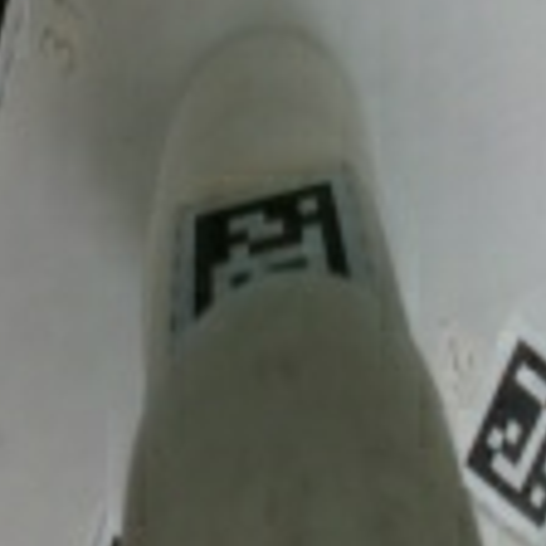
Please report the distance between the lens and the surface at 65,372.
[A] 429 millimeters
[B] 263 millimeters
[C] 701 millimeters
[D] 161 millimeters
[D]
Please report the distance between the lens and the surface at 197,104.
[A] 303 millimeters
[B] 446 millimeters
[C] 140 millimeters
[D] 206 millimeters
[C]
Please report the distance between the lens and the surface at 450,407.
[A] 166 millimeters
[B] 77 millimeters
[A]
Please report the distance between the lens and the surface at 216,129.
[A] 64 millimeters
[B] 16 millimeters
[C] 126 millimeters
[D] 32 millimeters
[C]
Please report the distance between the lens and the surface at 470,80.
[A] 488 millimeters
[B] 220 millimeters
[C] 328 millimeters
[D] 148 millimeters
[D]
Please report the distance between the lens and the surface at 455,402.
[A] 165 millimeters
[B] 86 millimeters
[A]
